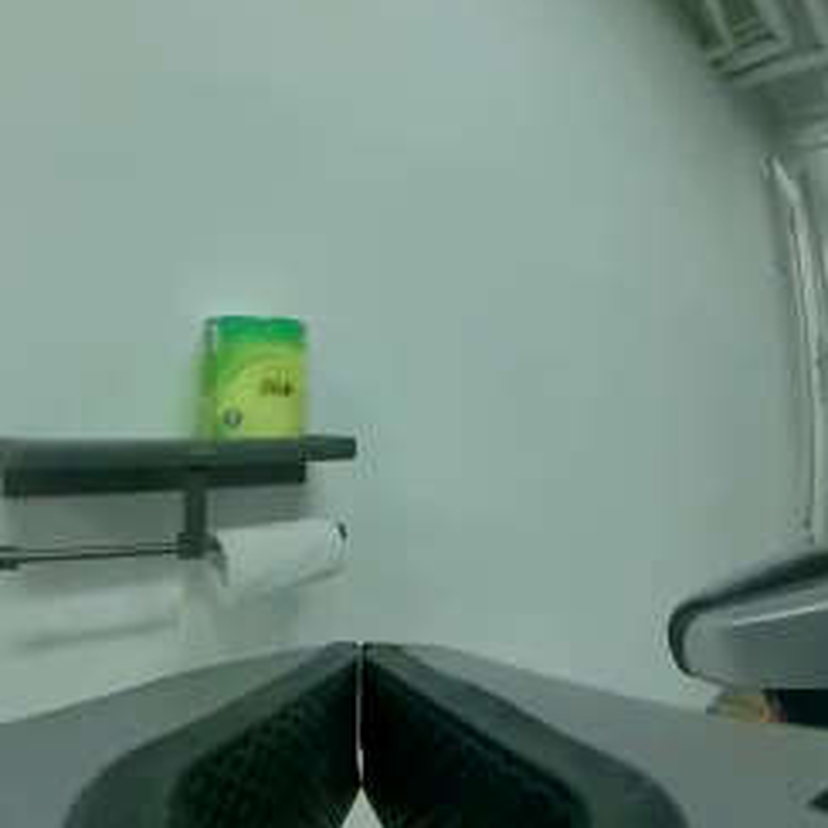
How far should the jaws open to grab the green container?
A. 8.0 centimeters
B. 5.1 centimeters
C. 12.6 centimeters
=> A.
